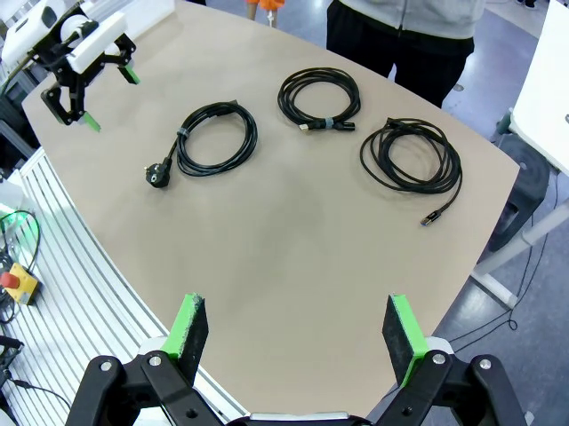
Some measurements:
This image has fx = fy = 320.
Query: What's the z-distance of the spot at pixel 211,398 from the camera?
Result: about 20.4 in
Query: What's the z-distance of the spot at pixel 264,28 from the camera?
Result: about 27.0 in
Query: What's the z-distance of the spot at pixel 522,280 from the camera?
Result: about 47.6 in
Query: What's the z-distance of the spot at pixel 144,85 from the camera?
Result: about 25.4 in
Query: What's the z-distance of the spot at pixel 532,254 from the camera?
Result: about 49.0 in
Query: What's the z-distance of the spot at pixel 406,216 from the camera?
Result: about 18.2 in
